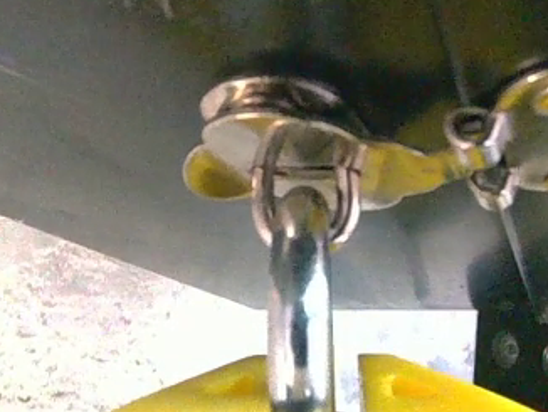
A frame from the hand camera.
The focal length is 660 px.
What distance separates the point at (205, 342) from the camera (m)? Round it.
0.22 m
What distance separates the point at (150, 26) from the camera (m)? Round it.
0.07 m
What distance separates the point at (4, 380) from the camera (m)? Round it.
0.15 m
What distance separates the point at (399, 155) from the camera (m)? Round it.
0.08 m
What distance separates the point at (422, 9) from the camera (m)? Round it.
0.06 m
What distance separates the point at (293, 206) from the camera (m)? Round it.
0.08 m
